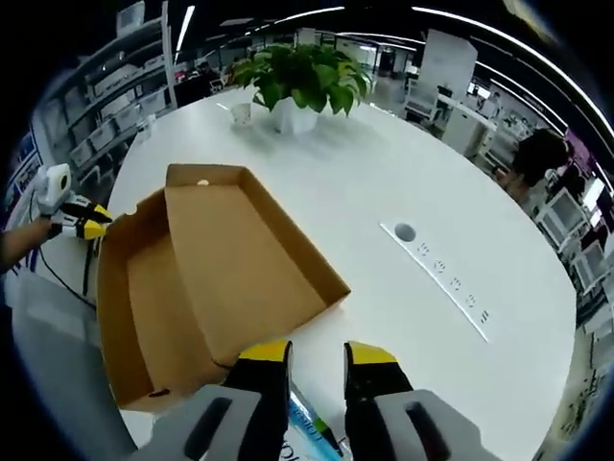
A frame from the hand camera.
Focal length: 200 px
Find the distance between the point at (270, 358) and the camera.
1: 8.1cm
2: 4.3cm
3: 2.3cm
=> 1
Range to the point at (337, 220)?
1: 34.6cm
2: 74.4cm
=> 1
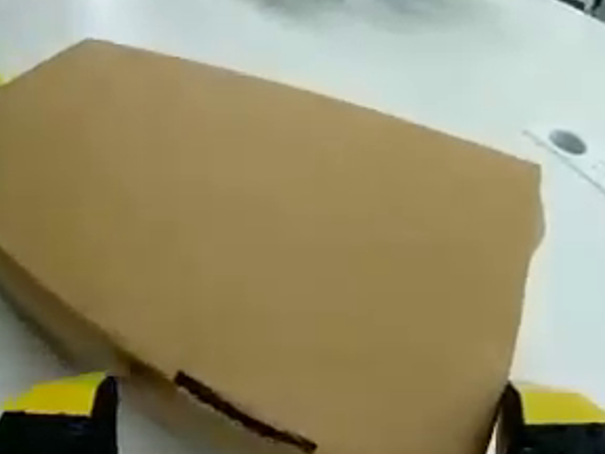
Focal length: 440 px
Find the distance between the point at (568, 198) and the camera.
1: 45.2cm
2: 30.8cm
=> 2
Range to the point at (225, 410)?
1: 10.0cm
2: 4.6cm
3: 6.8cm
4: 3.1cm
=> 1
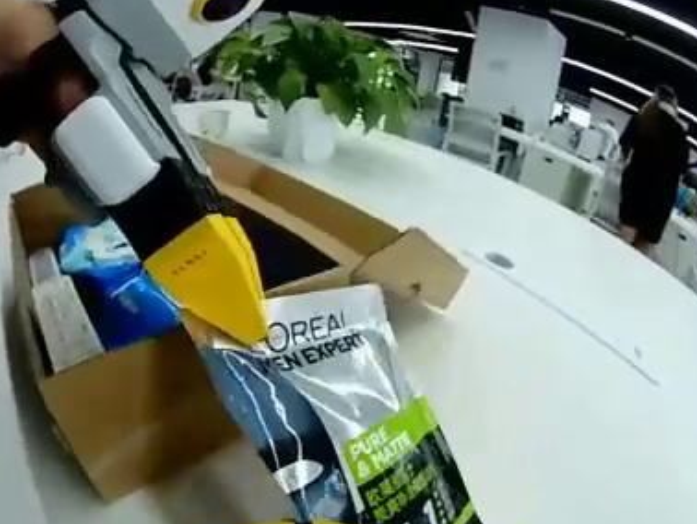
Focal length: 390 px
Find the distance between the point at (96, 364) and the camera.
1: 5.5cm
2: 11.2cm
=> 2
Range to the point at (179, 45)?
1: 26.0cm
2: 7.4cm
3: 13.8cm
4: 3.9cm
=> 3
